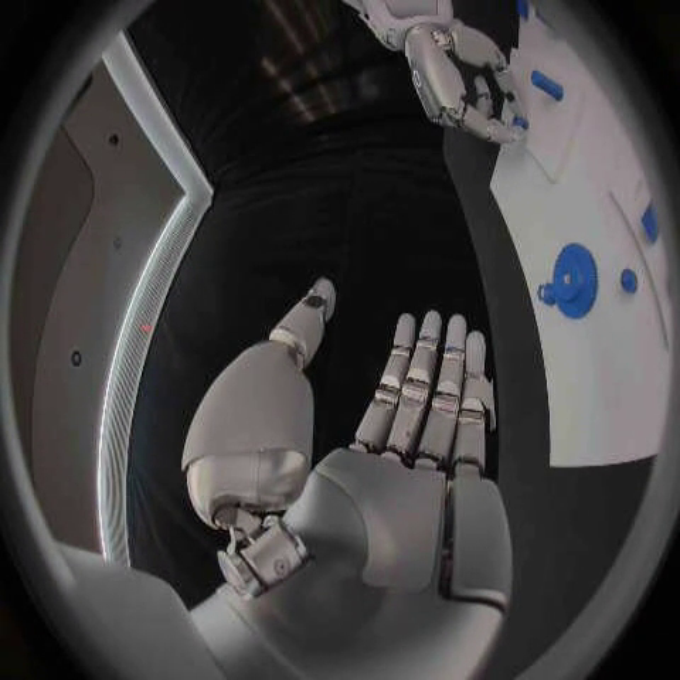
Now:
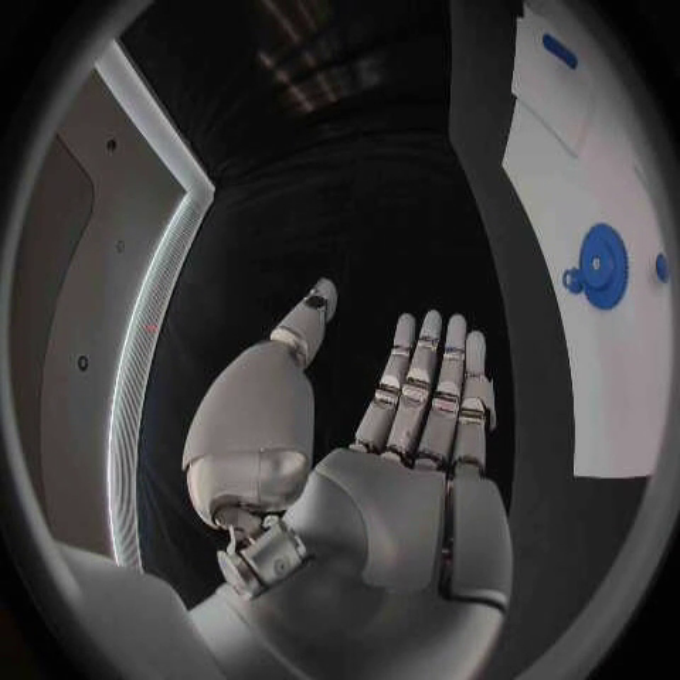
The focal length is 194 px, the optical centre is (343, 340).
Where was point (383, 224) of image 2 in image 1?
[377, 236]
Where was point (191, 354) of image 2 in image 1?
[186, 354]
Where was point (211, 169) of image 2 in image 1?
[211, 172]
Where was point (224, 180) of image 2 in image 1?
[223, 184]
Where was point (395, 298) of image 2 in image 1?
[388, 307]
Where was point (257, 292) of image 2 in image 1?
[254, 296]
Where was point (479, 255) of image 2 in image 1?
[468, 268]
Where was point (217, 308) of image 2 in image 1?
[213, 309]
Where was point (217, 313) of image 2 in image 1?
[213, 315]
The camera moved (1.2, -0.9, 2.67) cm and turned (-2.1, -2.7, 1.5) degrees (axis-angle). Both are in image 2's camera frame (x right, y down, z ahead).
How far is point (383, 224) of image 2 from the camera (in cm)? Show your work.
In image 1: (377, 236)
Lens distortion: too large to triangulate
Estimated depth ≈ 70.1 cm
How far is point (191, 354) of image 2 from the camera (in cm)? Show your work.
In image 1: (186, 354)
Lens distortion: too large to triangulate
Estimated depth ≈ 80.0 cm
